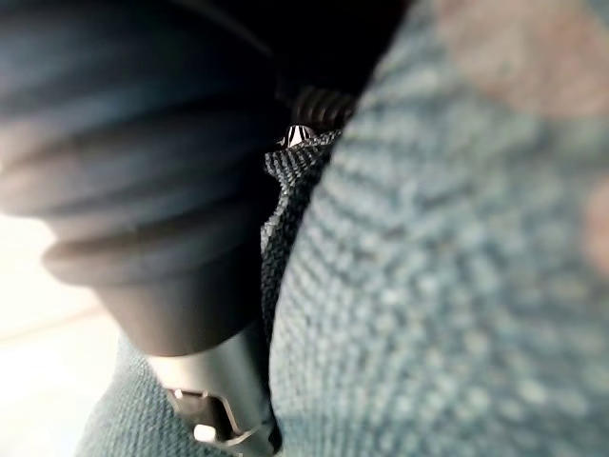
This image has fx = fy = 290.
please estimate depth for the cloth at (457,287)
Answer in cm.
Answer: 4.1 cm
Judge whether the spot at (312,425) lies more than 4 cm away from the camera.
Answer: yes
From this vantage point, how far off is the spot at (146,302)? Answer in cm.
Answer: 6.2 cm
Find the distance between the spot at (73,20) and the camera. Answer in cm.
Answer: 3.7 cm
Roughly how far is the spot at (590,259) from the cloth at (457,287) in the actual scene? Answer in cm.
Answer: 1.4 cm
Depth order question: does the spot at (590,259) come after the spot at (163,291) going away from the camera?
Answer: no
